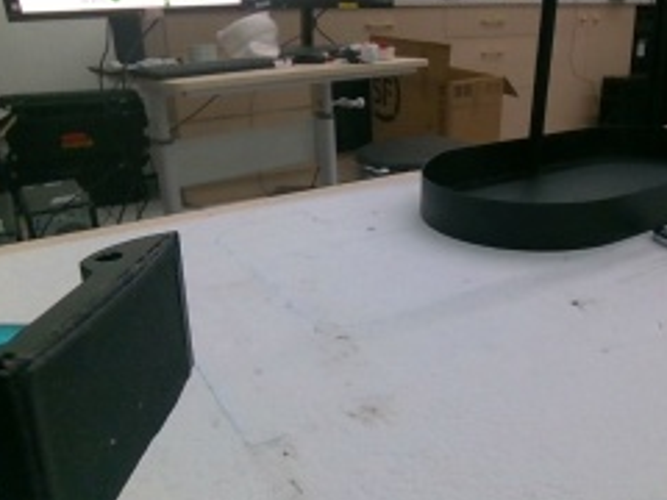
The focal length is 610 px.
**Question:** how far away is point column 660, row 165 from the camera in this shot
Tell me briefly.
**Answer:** About 0.51 metres.

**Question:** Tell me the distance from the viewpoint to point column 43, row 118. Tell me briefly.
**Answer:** Roughly 1.81 metres.

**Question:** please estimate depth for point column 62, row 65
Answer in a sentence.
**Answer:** I'd say 2.31 metres.

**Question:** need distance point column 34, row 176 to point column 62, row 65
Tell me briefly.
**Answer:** About 0.67 metres apart.

